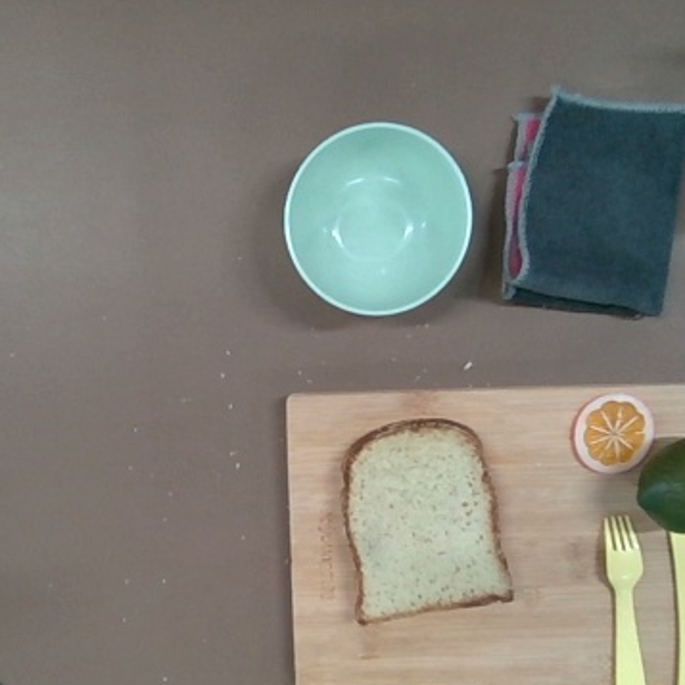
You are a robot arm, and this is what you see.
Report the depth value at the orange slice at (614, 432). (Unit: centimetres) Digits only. 52.6
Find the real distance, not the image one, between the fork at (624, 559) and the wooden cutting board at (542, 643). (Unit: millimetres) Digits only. 89
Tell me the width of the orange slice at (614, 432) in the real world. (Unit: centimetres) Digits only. 5.5
